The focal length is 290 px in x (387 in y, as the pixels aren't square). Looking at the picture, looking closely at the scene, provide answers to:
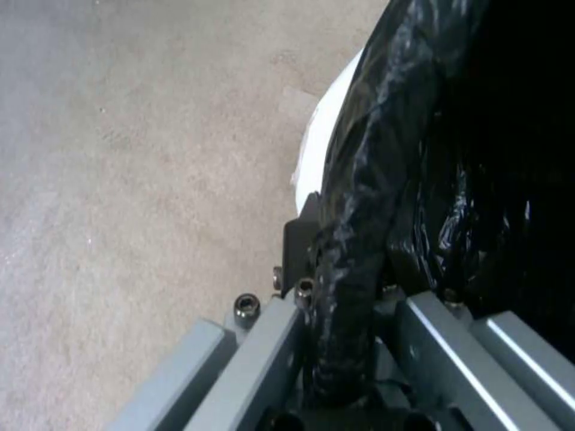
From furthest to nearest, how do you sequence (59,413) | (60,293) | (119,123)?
(119,123) → (60,293) → (59,413)

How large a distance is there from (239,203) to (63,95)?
389mm

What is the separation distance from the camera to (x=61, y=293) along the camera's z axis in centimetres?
43.7

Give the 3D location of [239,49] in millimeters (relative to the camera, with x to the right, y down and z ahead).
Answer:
(-90, -238, 548)

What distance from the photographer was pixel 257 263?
0.426m

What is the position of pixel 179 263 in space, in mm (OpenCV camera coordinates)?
(-160, 51, 436)

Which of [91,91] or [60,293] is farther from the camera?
[91,91]

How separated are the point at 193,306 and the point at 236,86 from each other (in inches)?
11.70

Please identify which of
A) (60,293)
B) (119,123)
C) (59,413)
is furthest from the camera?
(119,123)

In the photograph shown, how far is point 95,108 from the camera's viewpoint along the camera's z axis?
0.532 meters

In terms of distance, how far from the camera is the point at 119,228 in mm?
462

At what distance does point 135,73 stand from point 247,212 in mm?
313

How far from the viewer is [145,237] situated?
45.4cm

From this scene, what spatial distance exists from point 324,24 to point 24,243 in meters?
0.587

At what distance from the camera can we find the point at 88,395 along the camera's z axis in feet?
1.255

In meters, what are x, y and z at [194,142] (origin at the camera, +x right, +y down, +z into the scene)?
(-0.159, -0.098, 0.498)

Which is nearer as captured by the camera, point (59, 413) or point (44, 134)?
point (59, 413)

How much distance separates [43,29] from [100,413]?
591mm

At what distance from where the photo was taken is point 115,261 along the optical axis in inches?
17.58

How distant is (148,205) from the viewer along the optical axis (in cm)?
47.0

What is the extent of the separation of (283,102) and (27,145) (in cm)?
46.3

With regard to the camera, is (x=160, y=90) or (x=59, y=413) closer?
(x=59, y=413)

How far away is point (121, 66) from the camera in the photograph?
55.6 cm
